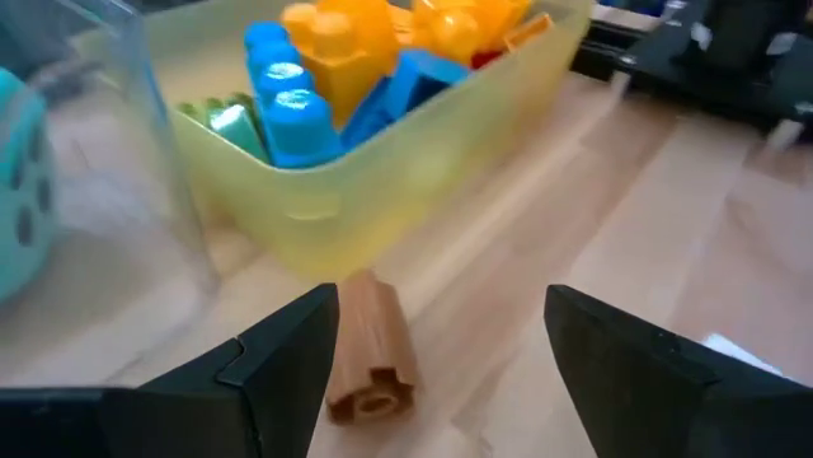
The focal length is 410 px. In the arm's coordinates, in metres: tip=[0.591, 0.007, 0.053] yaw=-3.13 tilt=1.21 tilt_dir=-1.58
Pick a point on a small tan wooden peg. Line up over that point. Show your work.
Small tan wooden peg: at (371, 350)
Going straight down, the gripper lands at: (432, 401)
Offset right in the picture ≈ -0.021 m
Offset up in the picture ≈ 0.001 m
Picture right, in the arm's axes = (cos(yaw), sin(yaw)) = (cos(-3.13), sin(-3.13)) = (-1.000, -0.012)
Picture up, in the arm's axes = (-sin(yaw), cos(yaw)) = (0.012, -1.000)
Move = offset right · picture right + offset up · picture up = -0.021 · (-1.000, -0.012) + 0.001 · (0.012, -1.000) = (0.021, -0.001) m
New position = tip + move = (0.591, 0.007) + (0.021, -0.001) = (0.612, 0.006) m
Length of the move = √(0.021² + (-0.001)²) = 0.021 m
Lined up before the move (within 0.02 m)? 0.021 ≥ 0.02, so no
